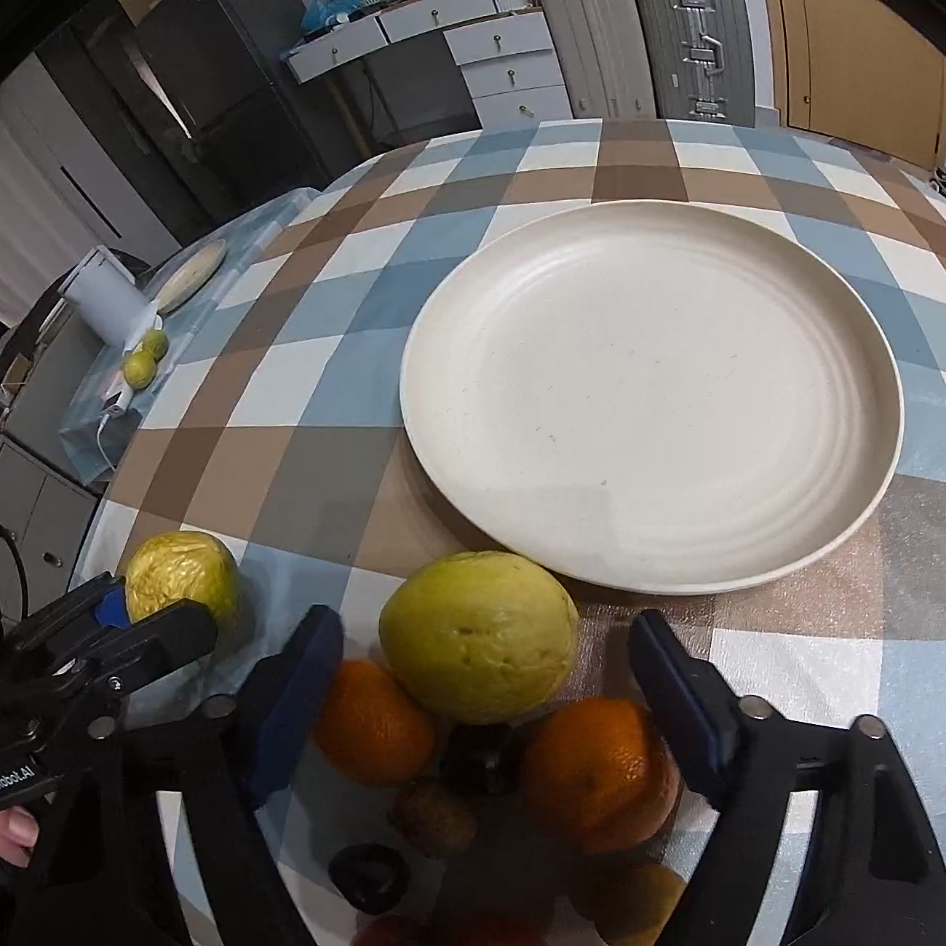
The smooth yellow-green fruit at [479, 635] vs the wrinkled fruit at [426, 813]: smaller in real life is the wrinkled fruit.
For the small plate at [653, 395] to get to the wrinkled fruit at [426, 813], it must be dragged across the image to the left.
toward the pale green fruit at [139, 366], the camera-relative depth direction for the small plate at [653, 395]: farther
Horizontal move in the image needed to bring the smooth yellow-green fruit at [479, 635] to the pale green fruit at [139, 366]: left.
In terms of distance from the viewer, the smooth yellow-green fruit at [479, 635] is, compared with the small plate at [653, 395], closer.
